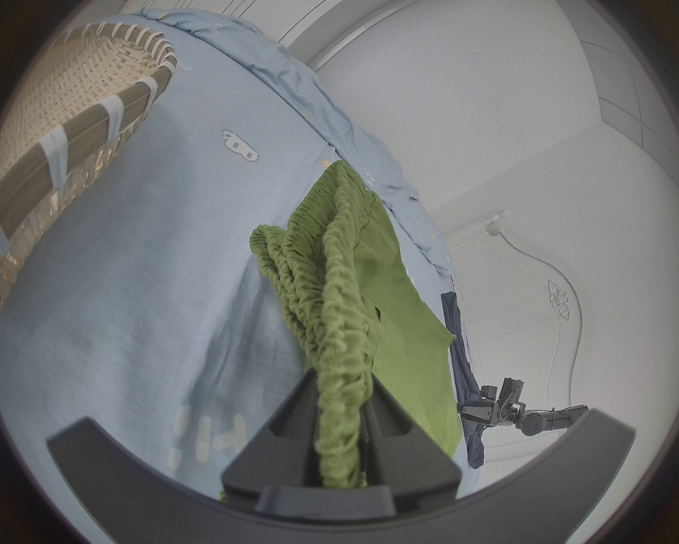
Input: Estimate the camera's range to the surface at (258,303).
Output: about 0.123 meters
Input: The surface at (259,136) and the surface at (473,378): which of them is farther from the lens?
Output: the surface at (473,378)
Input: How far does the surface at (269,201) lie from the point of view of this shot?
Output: about 0.169 meters
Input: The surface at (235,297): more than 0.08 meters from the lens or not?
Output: yes
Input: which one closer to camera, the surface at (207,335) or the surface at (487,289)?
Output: the surface at (207,335)
